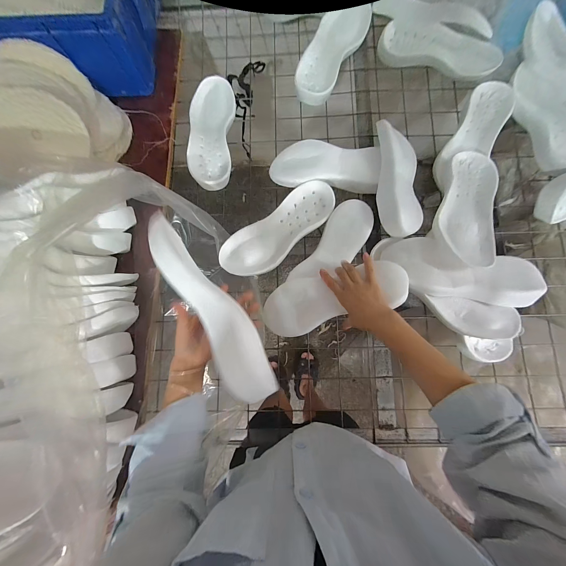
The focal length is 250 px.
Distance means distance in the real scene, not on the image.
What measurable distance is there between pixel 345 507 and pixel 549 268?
1179mm

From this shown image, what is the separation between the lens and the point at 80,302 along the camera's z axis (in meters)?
0.439

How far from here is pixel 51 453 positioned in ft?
1.179

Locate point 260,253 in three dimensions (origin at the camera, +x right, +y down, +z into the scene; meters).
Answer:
(-0.051, -0.068, 0.559)

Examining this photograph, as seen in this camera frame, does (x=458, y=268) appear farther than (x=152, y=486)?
Yes

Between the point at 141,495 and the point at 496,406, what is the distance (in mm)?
426

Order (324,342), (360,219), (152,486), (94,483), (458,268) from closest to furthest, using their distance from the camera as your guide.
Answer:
(152,486), (94,483), (458,268), (360,219), (324,342)

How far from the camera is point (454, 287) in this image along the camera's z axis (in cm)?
46.6

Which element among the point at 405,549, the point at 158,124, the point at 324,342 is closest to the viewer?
the point at 405,549

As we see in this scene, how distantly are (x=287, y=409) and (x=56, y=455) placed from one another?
572 millimetres

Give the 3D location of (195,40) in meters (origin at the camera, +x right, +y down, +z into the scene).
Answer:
(-0.286, -0.791, 0.801)

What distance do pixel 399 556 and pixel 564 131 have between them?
0.879 meters

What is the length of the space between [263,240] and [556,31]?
2.720 feet

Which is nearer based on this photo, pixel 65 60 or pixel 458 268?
pixel 458 268

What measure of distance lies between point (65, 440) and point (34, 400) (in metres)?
0.078

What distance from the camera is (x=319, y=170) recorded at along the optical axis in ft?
1.888

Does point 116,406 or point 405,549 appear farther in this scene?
point 116,406

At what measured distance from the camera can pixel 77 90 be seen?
0.553 metres

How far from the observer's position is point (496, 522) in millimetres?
214

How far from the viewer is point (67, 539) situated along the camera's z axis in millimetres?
335

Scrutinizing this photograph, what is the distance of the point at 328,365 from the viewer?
1.269 metres

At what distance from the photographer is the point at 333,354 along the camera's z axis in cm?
126.9

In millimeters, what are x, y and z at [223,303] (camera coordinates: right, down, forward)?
(-73, 25, 304)
